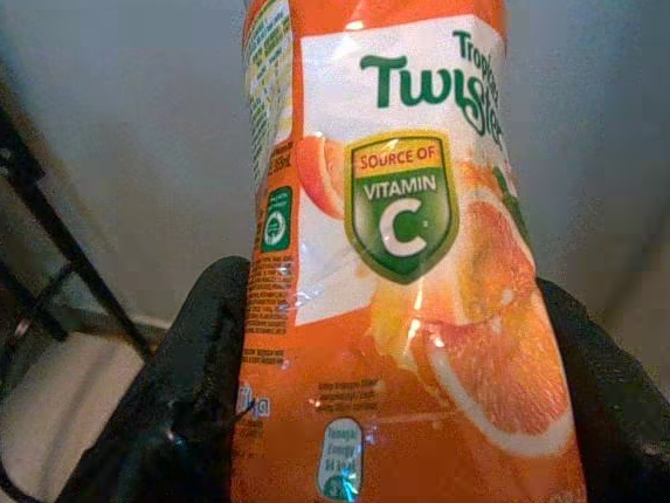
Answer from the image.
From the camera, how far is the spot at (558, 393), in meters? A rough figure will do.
Approximately 0.06m.
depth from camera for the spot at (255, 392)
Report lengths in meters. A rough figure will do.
I'd estimate 0.06m.
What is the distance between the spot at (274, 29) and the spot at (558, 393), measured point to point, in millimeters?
Straight line: 74mm.
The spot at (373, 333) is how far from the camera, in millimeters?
Close to 61mm.
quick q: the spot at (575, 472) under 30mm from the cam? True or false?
false
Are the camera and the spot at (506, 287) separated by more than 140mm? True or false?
false
